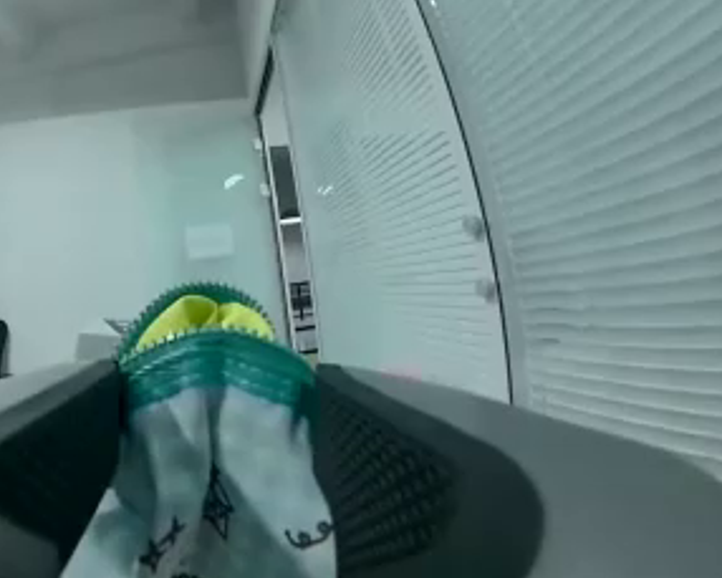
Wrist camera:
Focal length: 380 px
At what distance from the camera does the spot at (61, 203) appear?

From where the picture was taken, the spot at (61, 203) is about 1.94 m away.

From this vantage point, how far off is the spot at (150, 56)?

The distance from the camera to the spot at (150, 56) is 2.15 m.

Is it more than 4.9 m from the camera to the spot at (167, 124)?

Nope.

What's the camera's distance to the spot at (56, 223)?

The camera's distance to the spot at (56, 223) comes out to 1.93 m.

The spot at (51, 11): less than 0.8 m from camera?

Nope.

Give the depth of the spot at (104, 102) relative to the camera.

From the viewpoint of this photo, the spot at (104, 102) is 2.03 m away.

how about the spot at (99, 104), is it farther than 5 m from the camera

Nope.

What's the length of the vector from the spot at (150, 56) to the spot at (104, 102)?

The distance separating the spot at (150, 56) and the spot at (104, 102) is roughly 0.52 m.

